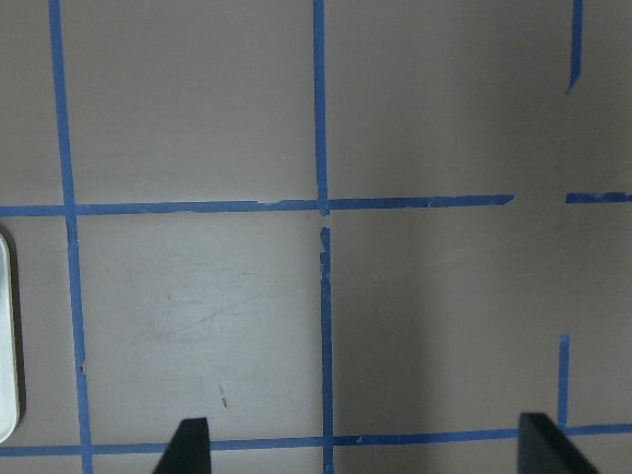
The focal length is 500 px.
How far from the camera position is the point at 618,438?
1.708 feet

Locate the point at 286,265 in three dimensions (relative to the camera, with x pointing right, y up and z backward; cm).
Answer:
(-2.9, -2.8, -49.5)

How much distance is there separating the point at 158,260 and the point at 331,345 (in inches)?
7.43

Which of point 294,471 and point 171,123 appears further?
point 294,471

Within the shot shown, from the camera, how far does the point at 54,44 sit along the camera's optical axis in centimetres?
46.9

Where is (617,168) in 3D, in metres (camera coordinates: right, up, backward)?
(0.296, 0.067, -0.492)

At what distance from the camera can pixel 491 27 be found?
476 mm

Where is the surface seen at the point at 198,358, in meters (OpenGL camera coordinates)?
(-0.117, -0.121, -0.502)

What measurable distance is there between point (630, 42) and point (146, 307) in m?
0.533

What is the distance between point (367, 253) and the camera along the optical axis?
495mm

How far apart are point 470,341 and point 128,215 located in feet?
1.179

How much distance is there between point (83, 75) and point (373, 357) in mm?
387

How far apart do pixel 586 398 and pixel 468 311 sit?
0.514 feet

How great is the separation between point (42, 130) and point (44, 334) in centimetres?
19.7

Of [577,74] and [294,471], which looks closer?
[577,74]

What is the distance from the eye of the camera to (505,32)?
47.7 cm

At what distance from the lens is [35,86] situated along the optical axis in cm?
47.2

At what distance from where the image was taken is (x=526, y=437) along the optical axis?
138 mm

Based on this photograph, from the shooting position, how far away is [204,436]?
5.50 inches

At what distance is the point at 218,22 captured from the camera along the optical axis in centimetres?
47.0
